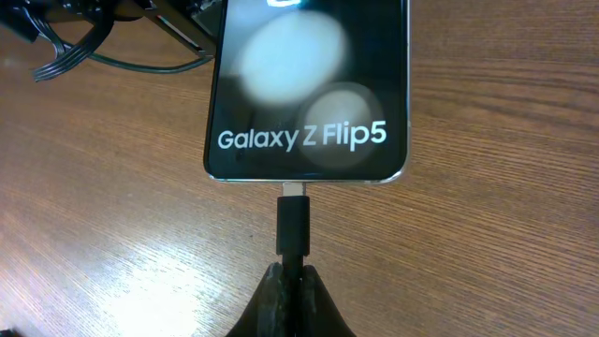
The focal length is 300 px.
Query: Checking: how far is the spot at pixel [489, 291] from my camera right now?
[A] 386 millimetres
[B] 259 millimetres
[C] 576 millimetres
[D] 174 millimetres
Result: D
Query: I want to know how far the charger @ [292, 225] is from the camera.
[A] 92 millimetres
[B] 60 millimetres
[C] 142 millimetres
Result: A
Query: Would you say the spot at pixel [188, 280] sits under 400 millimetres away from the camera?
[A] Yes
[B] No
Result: A
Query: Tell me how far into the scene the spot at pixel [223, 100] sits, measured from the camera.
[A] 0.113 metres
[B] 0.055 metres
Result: A
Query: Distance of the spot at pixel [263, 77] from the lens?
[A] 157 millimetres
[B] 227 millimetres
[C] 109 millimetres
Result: C
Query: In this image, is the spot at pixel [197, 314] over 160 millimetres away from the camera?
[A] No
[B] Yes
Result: B
